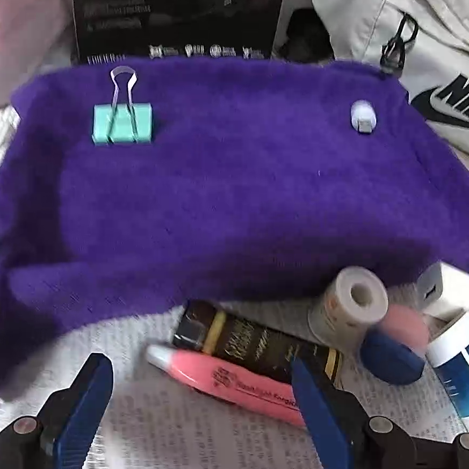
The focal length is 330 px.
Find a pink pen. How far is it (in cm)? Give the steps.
Location: (215, 377)
Opposite edges: (221, 399), (234, 364)
Size in the image = sqrt((234 - 221)^2 + (399 - 364)^2) = 37 px
Real size ≈ 1.6 cm
Distance = focal length * real size / size in the image = 330 * 1.6 / 37 = 14.3 cm
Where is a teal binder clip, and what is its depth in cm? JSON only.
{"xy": [116, 125], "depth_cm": 20.8}
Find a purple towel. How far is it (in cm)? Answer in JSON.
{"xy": [257, 193], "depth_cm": 19.6}
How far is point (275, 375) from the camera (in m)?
0.136
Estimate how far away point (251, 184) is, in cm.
20.0
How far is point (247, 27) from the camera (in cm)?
27.0
